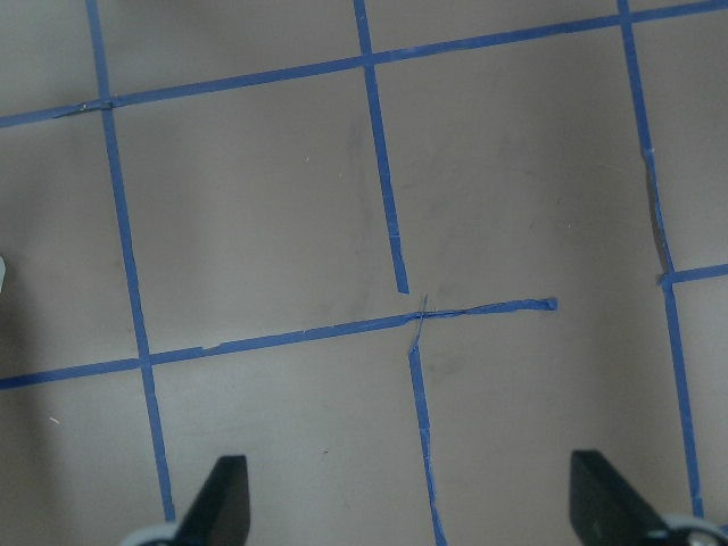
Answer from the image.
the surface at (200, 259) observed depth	48.4 centimetres
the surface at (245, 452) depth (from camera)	48.7 centimetres
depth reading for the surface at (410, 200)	48.1 centimetres
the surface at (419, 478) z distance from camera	48.5 centimetres
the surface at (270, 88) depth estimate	48.0 centimetres
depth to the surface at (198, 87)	48.1 centimetres
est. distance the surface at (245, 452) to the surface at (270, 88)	33.4 centimetres
